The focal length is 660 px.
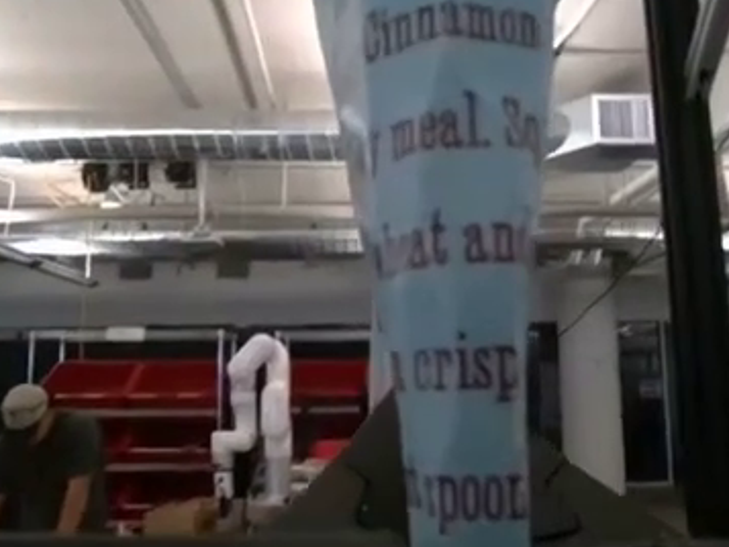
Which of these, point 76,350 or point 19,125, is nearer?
point 19,125

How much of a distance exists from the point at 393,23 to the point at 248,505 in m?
2.58

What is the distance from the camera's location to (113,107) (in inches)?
153.35

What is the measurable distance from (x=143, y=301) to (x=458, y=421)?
16.582 ft

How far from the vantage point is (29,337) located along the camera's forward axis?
14.633 ft

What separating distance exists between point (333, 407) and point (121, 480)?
1305 millimetres

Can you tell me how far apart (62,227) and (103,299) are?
22.64 inches

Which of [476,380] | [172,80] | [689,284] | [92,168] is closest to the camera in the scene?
[476,380]

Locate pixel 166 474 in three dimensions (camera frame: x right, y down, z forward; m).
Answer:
(-1.132, 1.154, 3.763)

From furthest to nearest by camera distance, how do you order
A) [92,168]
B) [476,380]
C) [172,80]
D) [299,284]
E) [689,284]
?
[299,284] → [92,168] → [172,80] → [689,284] → [476,380]

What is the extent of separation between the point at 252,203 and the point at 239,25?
1750 millimetres

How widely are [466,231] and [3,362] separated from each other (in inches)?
191.34

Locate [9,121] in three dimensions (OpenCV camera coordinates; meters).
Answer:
(-1.983, -0.849, 3.748)

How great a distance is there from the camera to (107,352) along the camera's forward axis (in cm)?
443.1

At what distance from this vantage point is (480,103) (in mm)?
63

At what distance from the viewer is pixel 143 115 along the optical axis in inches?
148.76

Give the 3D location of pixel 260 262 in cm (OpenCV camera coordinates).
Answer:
(-78.9, -8.2, 507.5)

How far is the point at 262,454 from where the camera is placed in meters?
2.44

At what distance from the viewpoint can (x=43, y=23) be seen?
3211 millimetres

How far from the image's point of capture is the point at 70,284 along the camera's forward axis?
4.89 metres

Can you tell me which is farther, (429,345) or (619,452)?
(619,452)

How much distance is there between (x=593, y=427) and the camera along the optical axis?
486.2 cm
